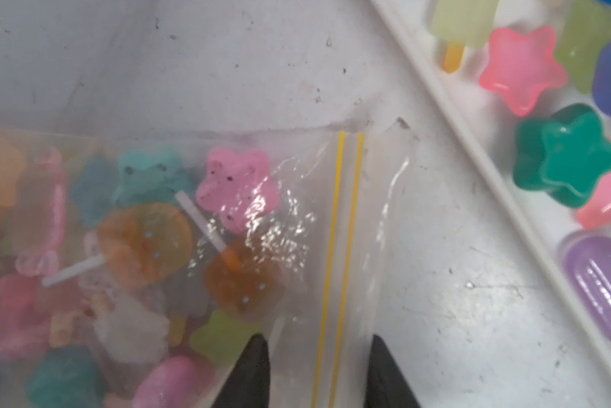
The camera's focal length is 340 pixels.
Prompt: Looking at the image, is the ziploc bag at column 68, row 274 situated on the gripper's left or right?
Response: Left

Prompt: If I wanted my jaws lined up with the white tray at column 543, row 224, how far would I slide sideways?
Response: 62 millimeters to the right

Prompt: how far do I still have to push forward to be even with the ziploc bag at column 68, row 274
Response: Roughly 9 millimeters

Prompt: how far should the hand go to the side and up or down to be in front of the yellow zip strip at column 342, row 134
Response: 6 millimeters to the right; 49 millimeters up

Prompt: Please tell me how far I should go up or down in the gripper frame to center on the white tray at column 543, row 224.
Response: 31 millimeters up

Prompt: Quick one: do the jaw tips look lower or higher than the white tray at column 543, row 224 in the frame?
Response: Lower

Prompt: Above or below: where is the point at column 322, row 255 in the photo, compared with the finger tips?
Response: Above

